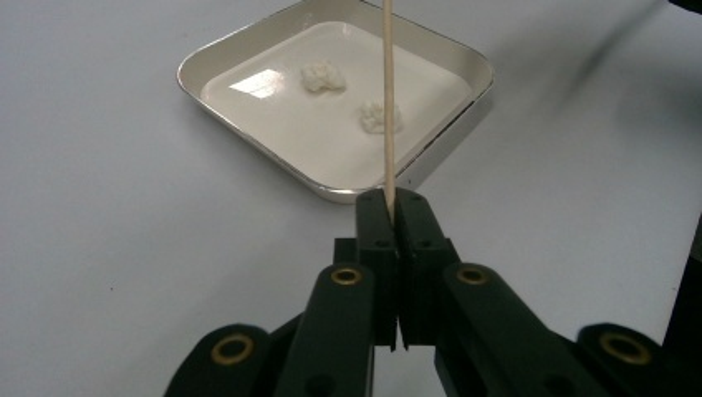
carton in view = false
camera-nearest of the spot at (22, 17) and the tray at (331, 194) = tray at (331, 194)
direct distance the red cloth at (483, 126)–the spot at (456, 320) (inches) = can't see any red cloth
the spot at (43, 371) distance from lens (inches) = 5
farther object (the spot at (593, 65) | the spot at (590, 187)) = spot at (593, 65)
